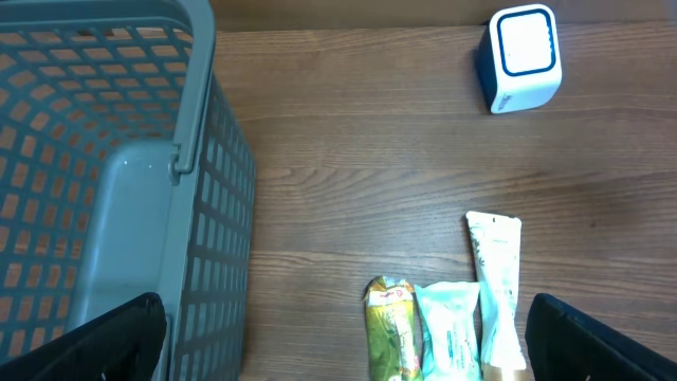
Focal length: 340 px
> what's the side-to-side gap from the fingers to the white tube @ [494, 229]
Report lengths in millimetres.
right by 204
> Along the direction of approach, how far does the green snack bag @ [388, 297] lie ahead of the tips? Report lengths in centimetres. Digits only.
24.9
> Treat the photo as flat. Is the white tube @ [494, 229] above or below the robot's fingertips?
above
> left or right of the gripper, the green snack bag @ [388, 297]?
right
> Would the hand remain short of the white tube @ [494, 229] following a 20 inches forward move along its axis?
no
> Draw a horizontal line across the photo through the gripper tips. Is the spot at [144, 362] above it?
no
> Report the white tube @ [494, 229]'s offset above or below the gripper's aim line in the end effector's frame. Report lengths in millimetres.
down by 172
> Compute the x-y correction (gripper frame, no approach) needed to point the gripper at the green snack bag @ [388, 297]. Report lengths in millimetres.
right by 59 / down by 229
